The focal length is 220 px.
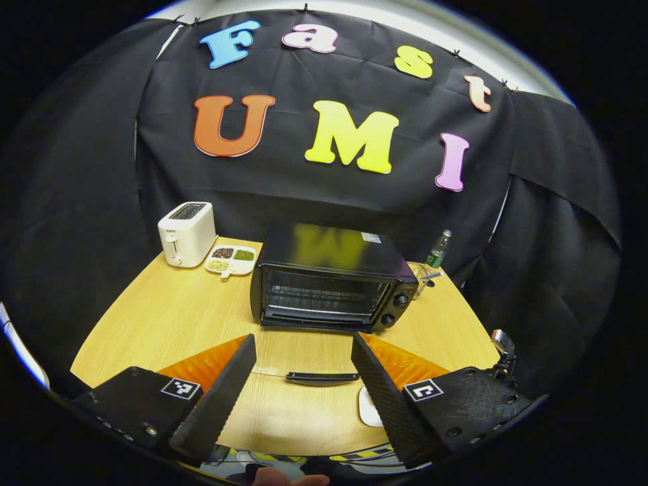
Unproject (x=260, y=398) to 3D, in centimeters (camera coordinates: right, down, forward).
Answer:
(-10.3, 30.6, 26.7)

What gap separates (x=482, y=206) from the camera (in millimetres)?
853

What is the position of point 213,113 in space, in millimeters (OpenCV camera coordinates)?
(-376, -525, 552)

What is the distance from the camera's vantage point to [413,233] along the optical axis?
898 millimetres

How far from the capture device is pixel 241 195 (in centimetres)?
73.4

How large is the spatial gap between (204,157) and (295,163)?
335 mm

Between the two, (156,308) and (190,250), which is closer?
(156,308)

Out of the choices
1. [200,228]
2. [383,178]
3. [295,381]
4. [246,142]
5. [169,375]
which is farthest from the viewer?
[383,178]

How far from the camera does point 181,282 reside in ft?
1.54

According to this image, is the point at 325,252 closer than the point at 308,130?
Yes

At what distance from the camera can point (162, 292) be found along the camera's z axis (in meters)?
0.42

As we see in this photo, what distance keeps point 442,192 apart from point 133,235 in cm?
129.4

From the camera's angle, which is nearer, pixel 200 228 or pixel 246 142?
pixel 200 228

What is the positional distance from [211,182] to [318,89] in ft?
1.82

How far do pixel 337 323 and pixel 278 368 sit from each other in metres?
0.17

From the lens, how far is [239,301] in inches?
18.77

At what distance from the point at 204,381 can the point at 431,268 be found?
2.609 feet

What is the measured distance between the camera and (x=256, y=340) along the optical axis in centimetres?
38.8

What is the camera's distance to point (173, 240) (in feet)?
1.48

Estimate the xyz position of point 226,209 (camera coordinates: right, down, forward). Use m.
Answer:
(-0.366, -0.145, 0.745)

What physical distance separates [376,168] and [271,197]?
42.6cm

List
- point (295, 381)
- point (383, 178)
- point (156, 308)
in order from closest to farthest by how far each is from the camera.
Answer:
point (295, 381) → point (156, 308) → point (383, 178)

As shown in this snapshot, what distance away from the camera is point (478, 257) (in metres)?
0.96
